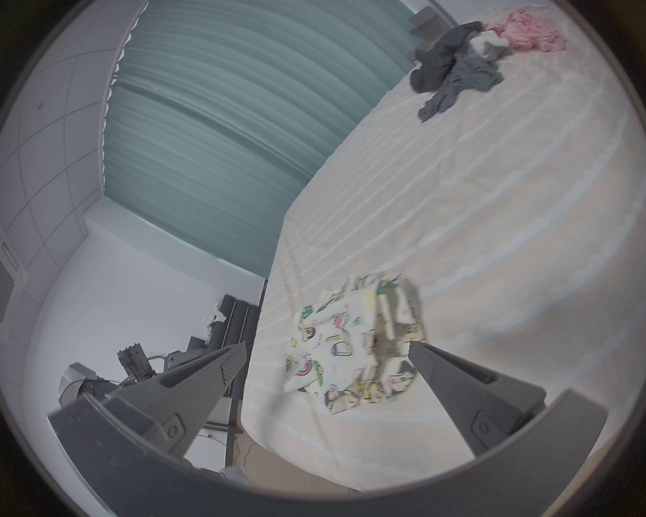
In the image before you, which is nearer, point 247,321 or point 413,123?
point 413,123

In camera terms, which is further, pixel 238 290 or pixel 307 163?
pixel 238 290

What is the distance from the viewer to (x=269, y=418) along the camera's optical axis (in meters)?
0.360

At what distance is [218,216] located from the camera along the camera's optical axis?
5.694ft

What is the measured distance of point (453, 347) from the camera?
15.5 cm

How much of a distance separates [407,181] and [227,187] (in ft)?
5.543

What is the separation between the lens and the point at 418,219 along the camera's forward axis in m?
0.281

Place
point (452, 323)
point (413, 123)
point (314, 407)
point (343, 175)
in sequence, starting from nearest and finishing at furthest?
point (452, 323)
point (314, 407)
point (413, 123)
point (343, 175)

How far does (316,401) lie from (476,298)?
1.036 feet

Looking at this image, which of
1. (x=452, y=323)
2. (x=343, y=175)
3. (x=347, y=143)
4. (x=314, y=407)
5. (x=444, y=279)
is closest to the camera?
(x=452, y=323)

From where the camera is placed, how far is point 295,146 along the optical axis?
1.292m

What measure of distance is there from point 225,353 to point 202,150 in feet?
6.001

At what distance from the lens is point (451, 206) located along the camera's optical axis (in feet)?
0.758

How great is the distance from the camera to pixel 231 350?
0.259 feet

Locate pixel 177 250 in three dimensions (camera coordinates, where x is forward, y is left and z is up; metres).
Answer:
(1.839, 1.863, 0.116)

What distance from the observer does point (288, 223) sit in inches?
45.98

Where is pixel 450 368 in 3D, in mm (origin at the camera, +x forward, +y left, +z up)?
(52, -51, -43)

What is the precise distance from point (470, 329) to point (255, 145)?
1673 mm

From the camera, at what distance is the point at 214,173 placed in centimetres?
138.3

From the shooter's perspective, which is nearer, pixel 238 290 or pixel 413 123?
pixel 413 123

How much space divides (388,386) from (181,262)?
8.126 feet

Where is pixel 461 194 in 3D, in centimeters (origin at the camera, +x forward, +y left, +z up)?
(22.1, -22.1, 10.4)

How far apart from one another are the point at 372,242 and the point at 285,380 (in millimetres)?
350
